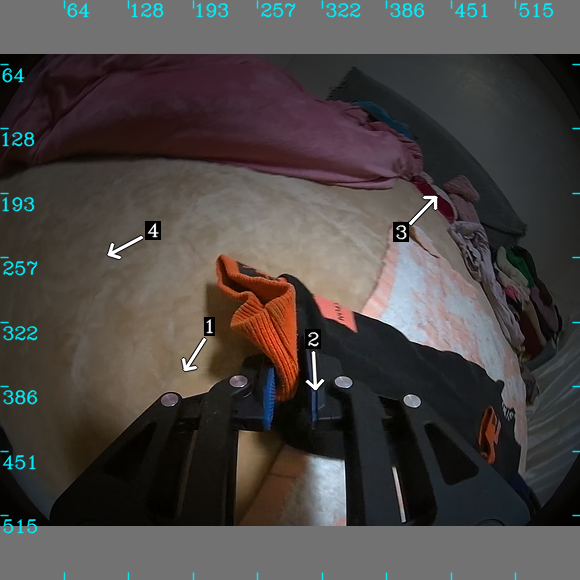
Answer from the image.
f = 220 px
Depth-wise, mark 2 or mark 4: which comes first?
mark 2
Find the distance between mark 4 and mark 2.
approx. 0.154 m
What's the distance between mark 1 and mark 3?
approx. 1.721 m
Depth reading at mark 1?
approx. 0.103 m
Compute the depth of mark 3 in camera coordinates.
approx. 1.250 m
